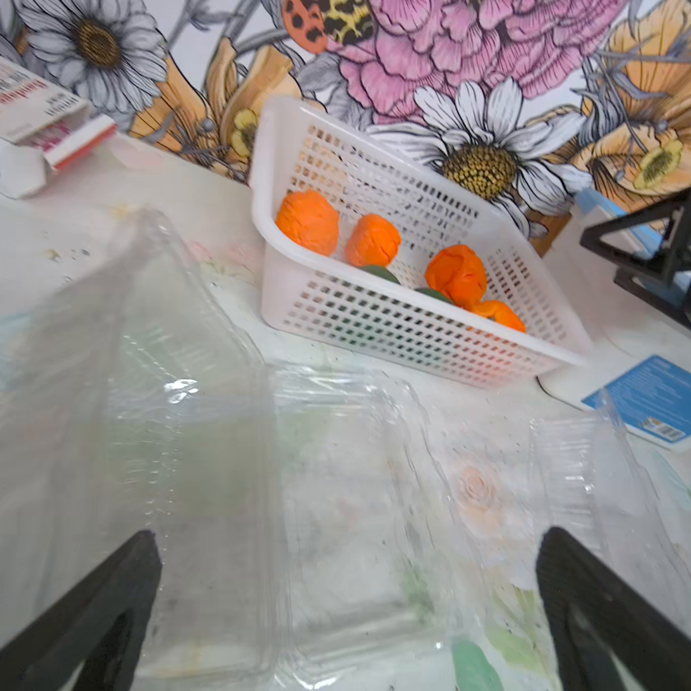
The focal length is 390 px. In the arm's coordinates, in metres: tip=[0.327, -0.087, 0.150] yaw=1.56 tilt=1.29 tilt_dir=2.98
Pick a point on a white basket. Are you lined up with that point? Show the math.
White basket: pixel (326, 300)
Spot straight below the gripper: (214, 649)
Error right in the picture ≈ 0.023 m
Error up in the picture ≈ 0.196 m
Picture right, in the arm's axes = (cos(yaw), sin(yaw)) = (cos(1.56), sin(1.56)) = (0.011, 1.000)
Picture up, in the arm's axes = (-sin(yaw), cos(yaw)) = (-1.000, 0.011)
Move = error right × picture right + error up × picture up = 0.023 × (0.011, 1.000) + 0.196 × (-1.000, 0.011) = (-0.196, 0.025) m
Goal = tip + move = (0.327, -0.087) + (-0.196, 0.025) = (0.131, -0.062) m
Length of the move = √((-0.196)² + 0.025²) = 0.198 m
Lined up (within 0.02 m)? 0.198 ≥ 0.02, so no
